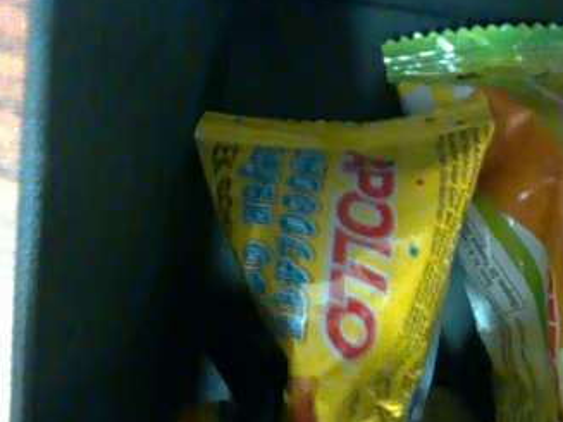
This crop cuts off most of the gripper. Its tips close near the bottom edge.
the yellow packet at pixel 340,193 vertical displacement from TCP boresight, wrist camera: 4 centimeters up
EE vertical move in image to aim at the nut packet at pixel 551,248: up
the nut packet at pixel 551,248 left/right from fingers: 4 centimeters right
